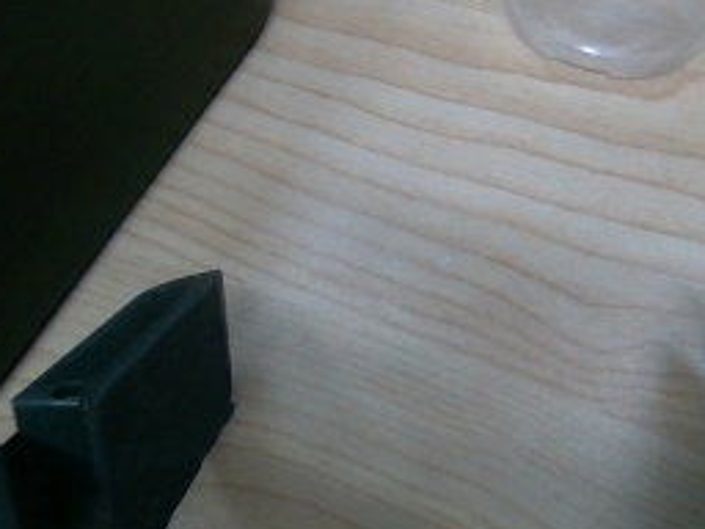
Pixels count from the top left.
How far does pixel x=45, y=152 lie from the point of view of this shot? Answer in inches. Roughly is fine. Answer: It's roughly 4 in from the lens.
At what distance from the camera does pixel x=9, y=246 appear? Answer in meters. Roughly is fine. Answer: About 0.10 m from the camera.
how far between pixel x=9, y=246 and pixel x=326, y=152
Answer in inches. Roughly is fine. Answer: Looks like 2 in.
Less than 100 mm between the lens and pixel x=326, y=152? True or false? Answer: false
